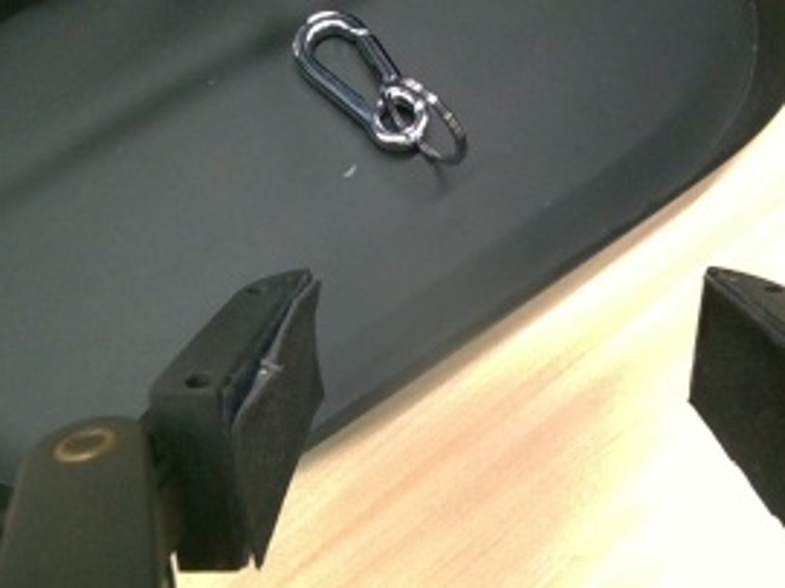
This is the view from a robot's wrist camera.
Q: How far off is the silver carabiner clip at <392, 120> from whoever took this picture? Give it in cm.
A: Around 18.9 centimetres.
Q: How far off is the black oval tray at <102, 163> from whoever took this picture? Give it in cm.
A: Around 17.6 centimetres.
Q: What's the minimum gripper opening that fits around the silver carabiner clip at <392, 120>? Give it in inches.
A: My estimate is 0.8 inches.
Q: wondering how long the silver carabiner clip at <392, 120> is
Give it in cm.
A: That's around 5.9 centimetres.
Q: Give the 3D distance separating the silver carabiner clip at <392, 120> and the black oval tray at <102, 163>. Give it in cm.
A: Roughly 8.3 centimetres in a straight line.
